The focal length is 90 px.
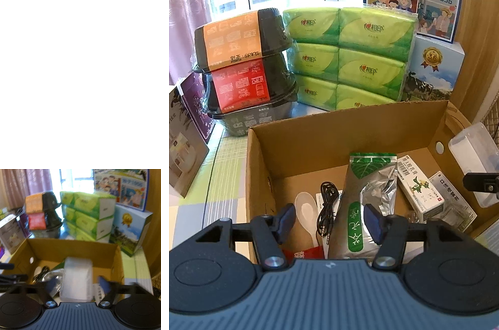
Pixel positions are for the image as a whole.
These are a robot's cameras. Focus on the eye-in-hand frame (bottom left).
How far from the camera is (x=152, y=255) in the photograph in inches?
22.54

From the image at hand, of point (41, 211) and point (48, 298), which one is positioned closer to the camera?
point (48, 298)

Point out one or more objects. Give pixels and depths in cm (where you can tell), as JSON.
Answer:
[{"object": "box", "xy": [70, 249], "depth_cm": 31.4}, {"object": "clear tray", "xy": [77, 279]}]

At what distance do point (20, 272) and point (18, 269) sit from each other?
21 mm

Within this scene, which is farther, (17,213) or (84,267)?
(17,213)

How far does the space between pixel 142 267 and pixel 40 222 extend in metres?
0.53

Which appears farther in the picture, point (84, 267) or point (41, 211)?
point (41, 211)

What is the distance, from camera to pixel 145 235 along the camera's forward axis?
0.36m

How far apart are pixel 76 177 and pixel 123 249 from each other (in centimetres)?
137.6

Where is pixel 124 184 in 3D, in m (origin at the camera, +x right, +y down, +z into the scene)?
(0.168, -0.249, 0.259)

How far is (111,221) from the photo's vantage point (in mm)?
342

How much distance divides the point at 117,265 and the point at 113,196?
0.23m

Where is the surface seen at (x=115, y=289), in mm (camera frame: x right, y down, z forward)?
(33, 37, 77)

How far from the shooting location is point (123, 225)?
343 millimetres

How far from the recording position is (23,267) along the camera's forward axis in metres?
0.30

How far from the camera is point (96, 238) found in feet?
1.12

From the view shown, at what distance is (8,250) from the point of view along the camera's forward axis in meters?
0.41

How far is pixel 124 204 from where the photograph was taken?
1.039ft
